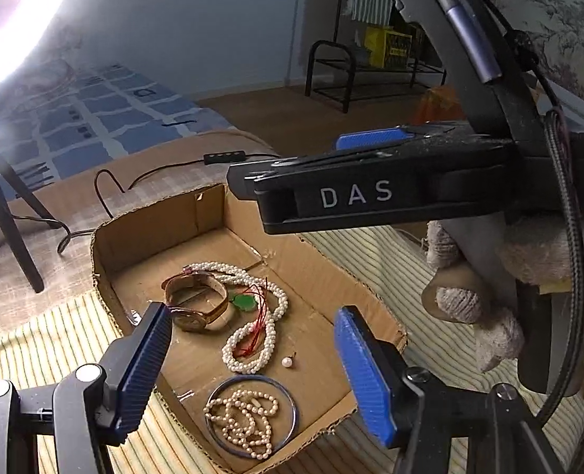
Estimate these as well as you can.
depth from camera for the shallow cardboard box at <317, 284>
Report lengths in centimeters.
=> The camera is 30.5 cm from the shallow cardboard box at <317, 284>.
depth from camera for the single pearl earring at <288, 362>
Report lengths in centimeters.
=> The camera is 25.9 cm from the single pearl earring at <288, 362>.
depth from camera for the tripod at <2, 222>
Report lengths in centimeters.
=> The camera is 24.2 cm from the tripod at <2, 222>.
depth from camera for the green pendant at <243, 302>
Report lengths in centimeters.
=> The camera is 30.6 cm from the green pendant at <243, 302>.
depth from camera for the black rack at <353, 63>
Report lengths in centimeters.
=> The camera is 158.7 cm from the black rack at <353, 63>.
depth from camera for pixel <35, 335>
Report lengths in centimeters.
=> The camera is 23.0 cm from pixel <35, 335>.
